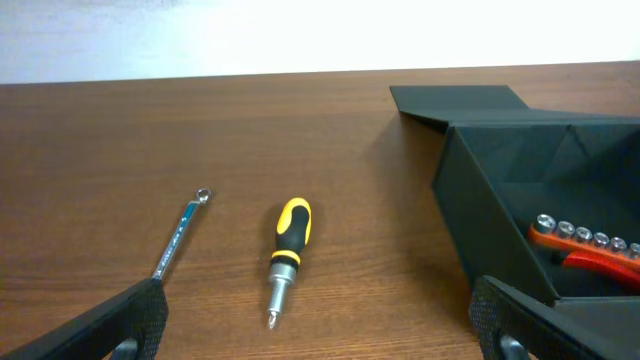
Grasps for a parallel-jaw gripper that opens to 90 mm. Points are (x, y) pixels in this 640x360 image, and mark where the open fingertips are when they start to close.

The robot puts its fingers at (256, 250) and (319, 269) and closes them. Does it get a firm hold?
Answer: Yes

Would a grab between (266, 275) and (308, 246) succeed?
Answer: No

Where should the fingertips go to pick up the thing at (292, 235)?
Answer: [[262, 257], [314, 263]]

